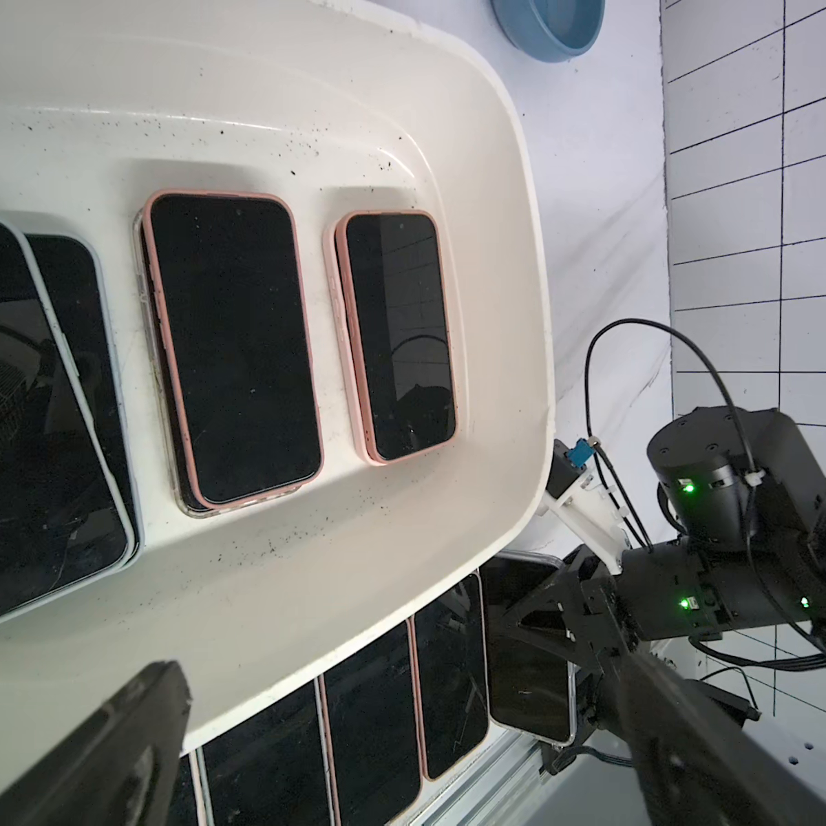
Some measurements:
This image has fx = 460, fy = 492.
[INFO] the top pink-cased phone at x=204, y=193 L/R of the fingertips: left
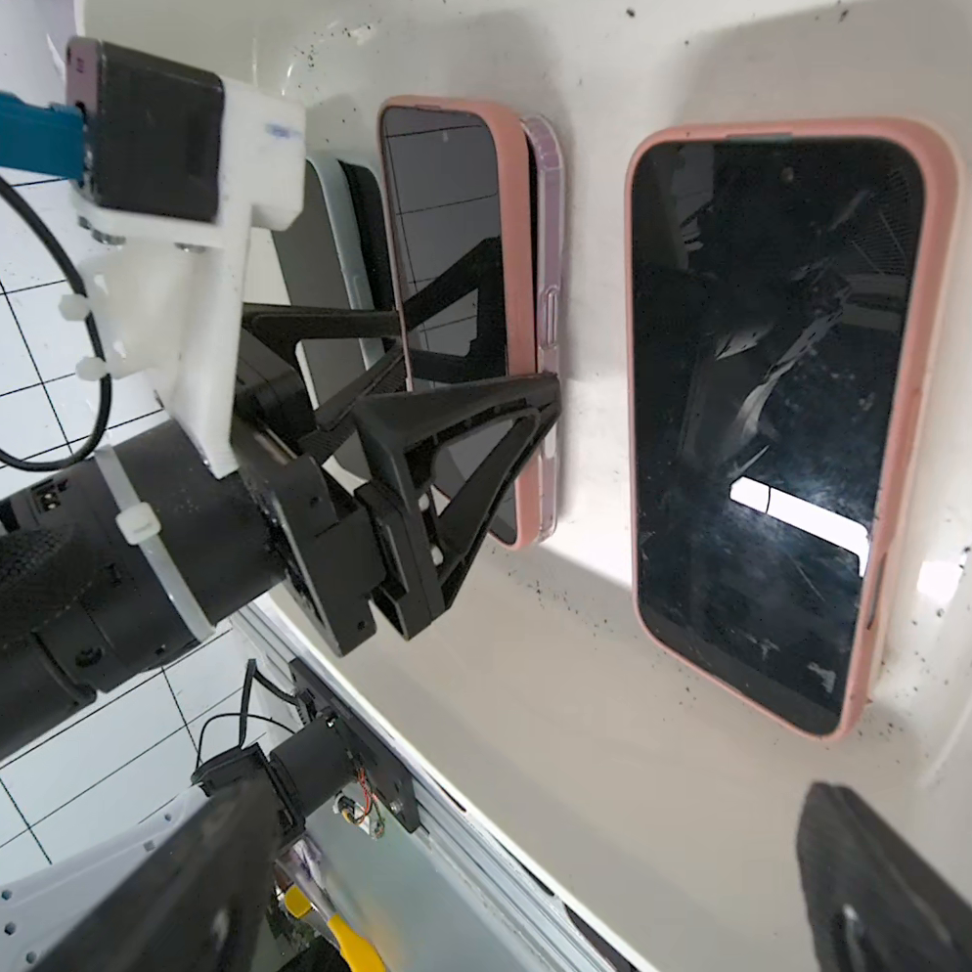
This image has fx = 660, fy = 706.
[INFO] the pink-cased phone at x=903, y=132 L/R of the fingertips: right
